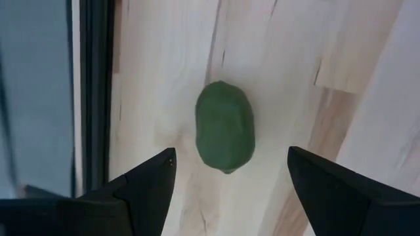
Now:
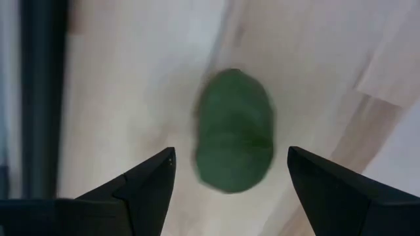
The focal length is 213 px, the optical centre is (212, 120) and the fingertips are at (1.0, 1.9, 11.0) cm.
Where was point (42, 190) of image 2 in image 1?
[98, 186]
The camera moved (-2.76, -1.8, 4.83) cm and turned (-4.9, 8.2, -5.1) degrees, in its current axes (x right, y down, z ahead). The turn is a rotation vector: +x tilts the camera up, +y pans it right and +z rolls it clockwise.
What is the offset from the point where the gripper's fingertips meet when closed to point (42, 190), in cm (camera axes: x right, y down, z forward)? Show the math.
In image 1: (98, 186)
Lens distortion: small
With the camera's turn undone = (98, 186) rotated by (4.9, -8.2, 5.1) degrees = (53, 159)
Parallax in y = 159 - 190 = -31 px
Pixels from centre = 159 - 120 = 39 px
Depth = (focal length * move down - pixels from centre * move ahead) / parallax = (213 * (-1.8) - 39 * 4.83) / (-31) = (-383.4 - 188.37) / (-31) = -571.77 / (-31) = 18.4 cm
Right of the camera ≈ -14.8 cm
Down from the camera ≈ 6.2 cm
Offset = (right, down, depth) - fingertips = (-14.8, 6.2, 18.4) - (1.0, 1.9, 11.0) = (-15.8, 4.3, 7.4) cm
Between the fingers? no
